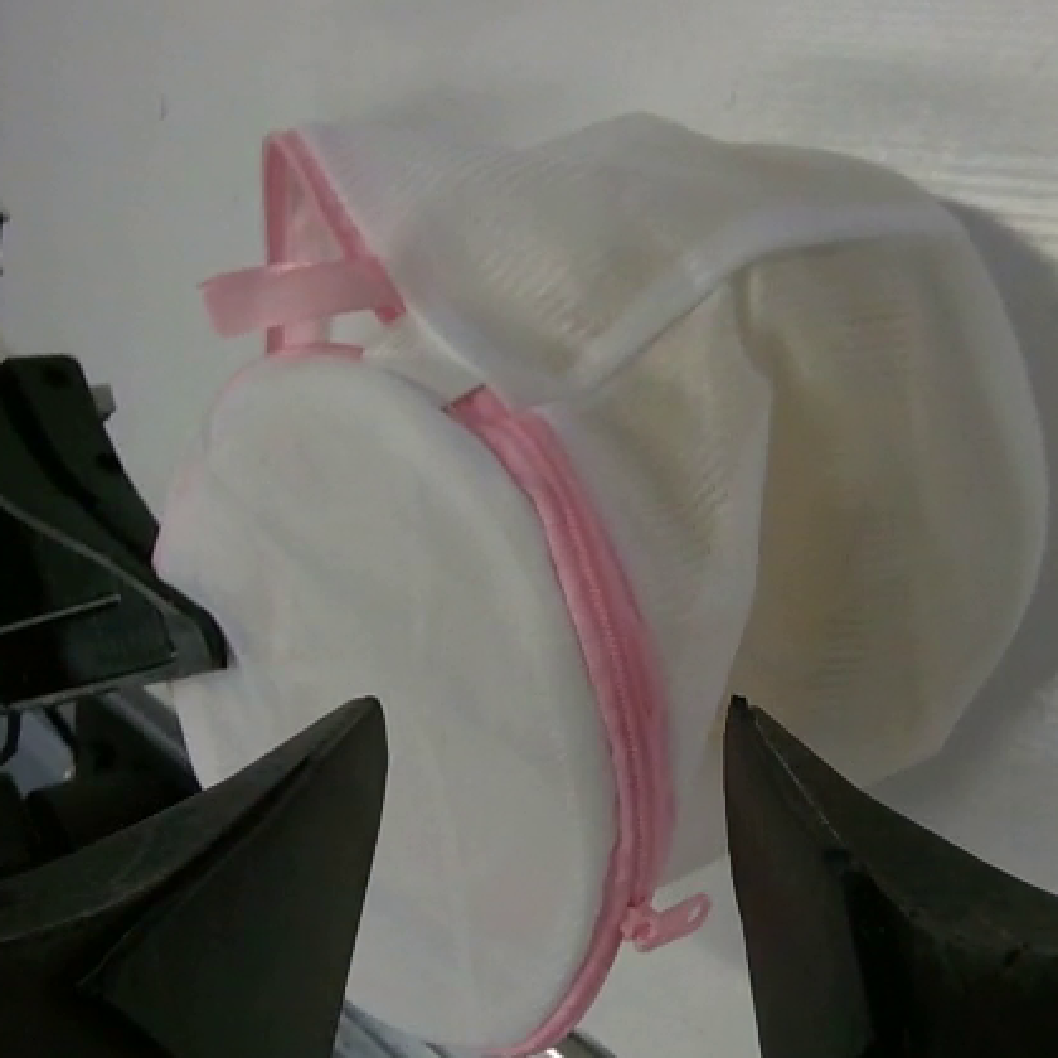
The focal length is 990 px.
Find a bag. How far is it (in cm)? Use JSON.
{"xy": [671, 439], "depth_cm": 18.2}
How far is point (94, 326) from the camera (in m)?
0.548
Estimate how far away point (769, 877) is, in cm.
10.9
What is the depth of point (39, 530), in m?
0.272
